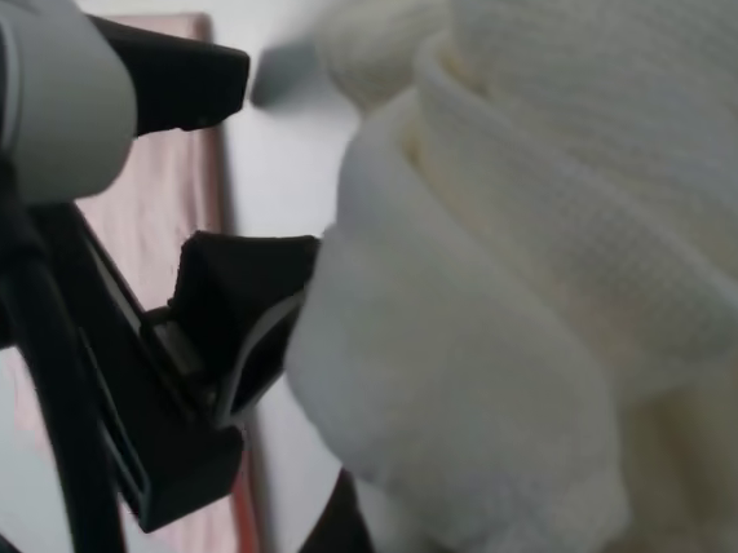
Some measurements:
Input: Who is nearer to the camera, the point at 318,222 or the point at 308,464? Return JSON.
Output: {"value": "point at 318,222"}
Input: Could you estimate how far the point at 105,211 is from the camera? Use millimetres. Return JSON.
Output: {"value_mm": 336}
Input: How far from the camera would you say the point at 299,173 is? Use millimetres. Return JSON.
Output: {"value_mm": 259}
Input: What's the camera's distance to the point at 189,14? Use millimetres. Return JSON.
Output: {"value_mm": 272}
Input: Which is closer to where the photo was taken from, the point at 309,137 or the point at 308,442? Return JSON.
Output: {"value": "point at 309,137"}
